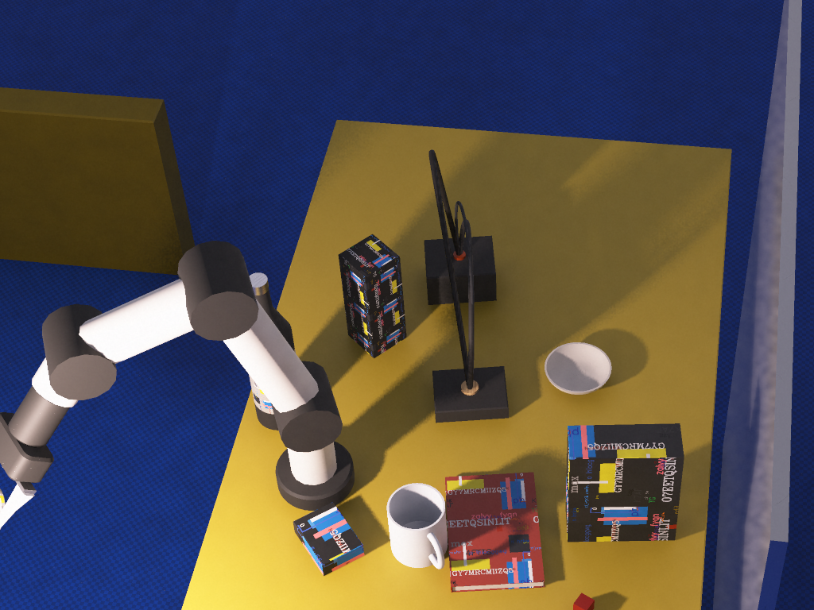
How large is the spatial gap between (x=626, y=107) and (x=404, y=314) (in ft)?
6.315

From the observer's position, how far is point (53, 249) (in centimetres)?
404.9

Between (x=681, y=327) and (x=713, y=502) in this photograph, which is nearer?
(x=681, y=327)

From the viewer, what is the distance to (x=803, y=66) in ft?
14.619

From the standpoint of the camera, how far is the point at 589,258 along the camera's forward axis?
2776mm

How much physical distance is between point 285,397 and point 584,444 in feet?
1.381

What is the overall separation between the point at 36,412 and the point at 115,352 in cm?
15.5

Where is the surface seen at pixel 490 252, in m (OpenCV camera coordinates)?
(0.139, -0.086, 2.704)

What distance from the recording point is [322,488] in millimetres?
2430

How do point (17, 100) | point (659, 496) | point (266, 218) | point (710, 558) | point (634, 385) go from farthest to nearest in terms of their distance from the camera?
point (266, 218) → point (17, 100) → point (710, 558) → point (634, 385) → point (659, 496)

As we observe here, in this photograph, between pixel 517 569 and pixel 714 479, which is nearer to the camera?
pixel 517 569

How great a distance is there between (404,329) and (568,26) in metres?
2.196

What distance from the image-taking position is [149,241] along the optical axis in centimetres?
396.5

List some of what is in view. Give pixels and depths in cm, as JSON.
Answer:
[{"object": "box", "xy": [328, 538], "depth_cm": 237.6}]

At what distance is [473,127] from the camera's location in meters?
4.359

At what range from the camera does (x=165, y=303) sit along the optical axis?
2138mm

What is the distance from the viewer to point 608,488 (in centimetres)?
228.4

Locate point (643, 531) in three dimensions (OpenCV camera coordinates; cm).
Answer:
(34.2, 32.9, 235.9)
